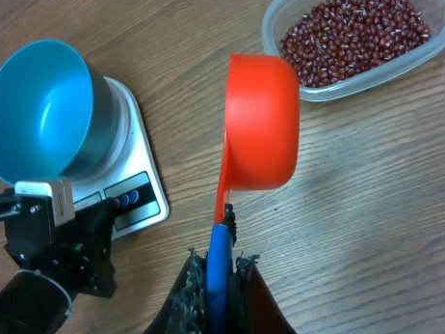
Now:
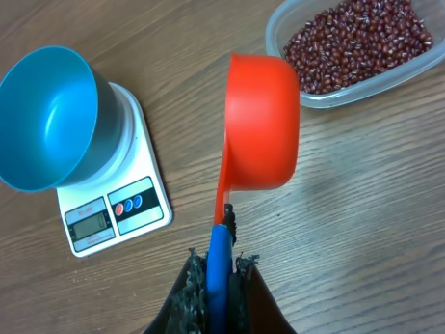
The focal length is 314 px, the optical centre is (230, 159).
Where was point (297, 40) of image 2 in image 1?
[293, 33]
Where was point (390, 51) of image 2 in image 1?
[387, 44]
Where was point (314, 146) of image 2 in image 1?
[311, 140]
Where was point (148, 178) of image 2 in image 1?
[145, 173]
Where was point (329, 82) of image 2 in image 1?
[326, 75]
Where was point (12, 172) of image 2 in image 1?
[6, 168]
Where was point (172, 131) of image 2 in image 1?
[169, 126]
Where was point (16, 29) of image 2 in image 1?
[10, 23]
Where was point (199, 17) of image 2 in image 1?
[195, 11]
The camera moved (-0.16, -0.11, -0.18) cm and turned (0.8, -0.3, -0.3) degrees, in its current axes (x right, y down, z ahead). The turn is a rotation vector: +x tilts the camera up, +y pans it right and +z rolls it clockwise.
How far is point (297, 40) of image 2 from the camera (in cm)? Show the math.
Match in image 1: (293, 33)
Lens distortion: small
Corrected for the turn = (293, 33) rotated by (-0.8, 0.3, 0.3) degrees = (295, 38)
Parallax in x = 295 - 297 = -2 px, too small to triangulate
Estimated depth ≈ 32.8 cm
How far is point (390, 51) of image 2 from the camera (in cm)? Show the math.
Match in image 1: (387, 44)
Lens distortion: small
Corrected for the turn = (387, 44) rotated by (-0.8, 0.3, 0.3) degrees = (389, 49)
Parallax in y = 49 - 51 = -2 px, too small to triangulate
Estimated depth ≈ 29.4 cm
